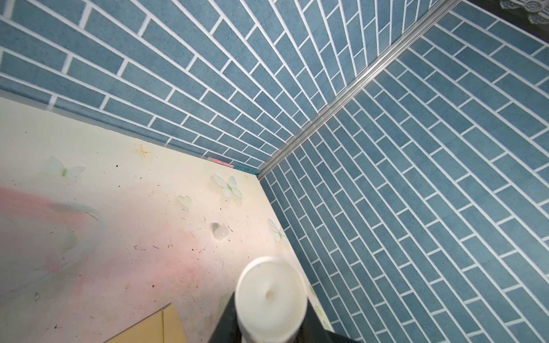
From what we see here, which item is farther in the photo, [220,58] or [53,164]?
[220,58]

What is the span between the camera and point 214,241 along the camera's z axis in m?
0.436

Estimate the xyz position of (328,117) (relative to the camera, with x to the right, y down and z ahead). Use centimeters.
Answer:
(23.5, -24.7, 73.1)

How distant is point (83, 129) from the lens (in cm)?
35.1

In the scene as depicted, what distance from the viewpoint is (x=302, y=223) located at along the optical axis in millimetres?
753

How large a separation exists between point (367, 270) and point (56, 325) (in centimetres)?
70.0

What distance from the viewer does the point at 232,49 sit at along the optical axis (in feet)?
1.347

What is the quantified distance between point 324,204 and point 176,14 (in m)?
0.630

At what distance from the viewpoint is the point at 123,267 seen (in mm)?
279

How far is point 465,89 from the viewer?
0.538 metres

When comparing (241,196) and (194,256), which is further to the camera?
(241,196)

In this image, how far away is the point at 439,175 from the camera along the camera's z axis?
54.9 cm

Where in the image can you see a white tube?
(272, 296)

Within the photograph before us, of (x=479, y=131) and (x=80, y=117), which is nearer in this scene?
(x=80, y=117)

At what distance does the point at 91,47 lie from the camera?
0.314 m

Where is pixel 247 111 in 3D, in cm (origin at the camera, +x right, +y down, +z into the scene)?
(-5.8, -21.0, 56.5)

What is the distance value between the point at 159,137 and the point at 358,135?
63.0 cm

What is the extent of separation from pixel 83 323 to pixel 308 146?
729 millimetres
